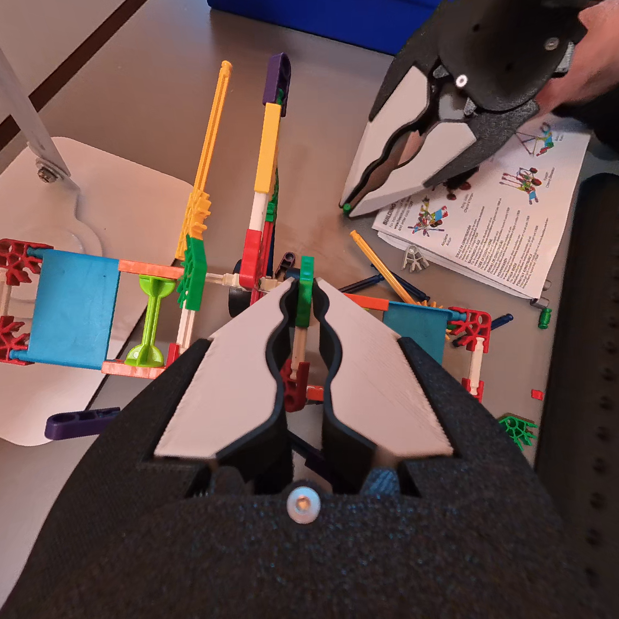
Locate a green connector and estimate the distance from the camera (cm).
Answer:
[305, 292], 13.7 cm

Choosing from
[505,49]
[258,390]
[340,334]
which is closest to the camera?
[258,390]

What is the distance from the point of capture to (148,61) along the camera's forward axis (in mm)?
311

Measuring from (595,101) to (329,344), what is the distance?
0.318 meters

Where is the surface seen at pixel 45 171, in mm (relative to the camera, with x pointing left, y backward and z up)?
(201, -231, 105)

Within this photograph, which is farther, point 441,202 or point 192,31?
point 192,31

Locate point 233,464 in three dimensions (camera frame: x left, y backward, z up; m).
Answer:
(0.016, -0.064, -0.033)

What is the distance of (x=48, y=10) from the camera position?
324 millimetres

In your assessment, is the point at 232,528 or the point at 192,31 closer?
the point at 232,528

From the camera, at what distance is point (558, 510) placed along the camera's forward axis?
190 millimetres

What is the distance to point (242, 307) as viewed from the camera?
18.1cm

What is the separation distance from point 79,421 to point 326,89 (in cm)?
35.3

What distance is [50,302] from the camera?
15.1cm

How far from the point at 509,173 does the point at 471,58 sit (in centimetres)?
12.9

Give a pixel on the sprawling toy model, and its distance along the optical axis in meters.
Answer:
(225, 276), 0.151 meters

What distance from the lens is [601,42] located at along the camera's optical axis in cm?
19.1

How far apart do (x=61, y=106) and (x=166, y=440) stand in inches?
14.62

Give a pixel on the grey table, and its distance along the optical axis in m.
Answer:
(128, 71), 0.305 m

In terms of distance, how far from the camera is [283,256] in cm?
25.3

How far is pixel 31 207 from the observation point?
9.67 inches
